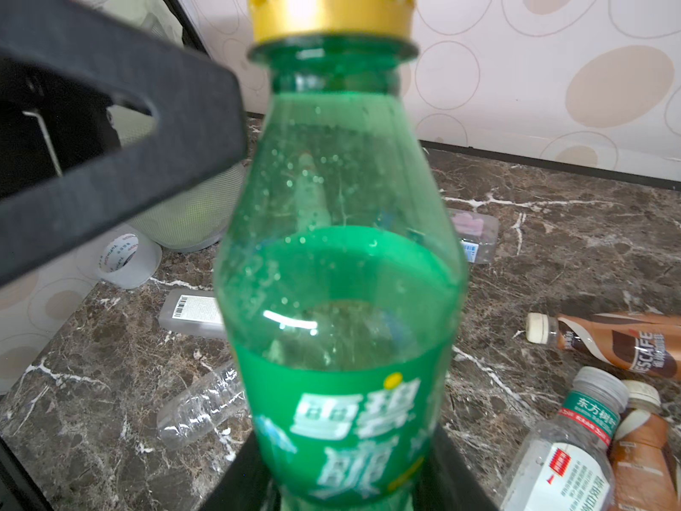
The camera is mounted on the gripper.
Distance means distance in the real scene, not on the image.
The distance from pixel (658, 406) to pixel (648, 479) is 73 millimetres.
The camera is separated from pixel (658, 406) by 267 millimetres.
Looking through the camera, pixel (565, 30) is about 346 millimetres away.
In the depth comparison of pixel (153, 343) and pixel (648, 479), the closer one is pixel (648, 479).
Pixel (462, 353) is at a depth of 353 millimetres.
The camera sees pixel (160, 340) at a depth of 469 millimetres.
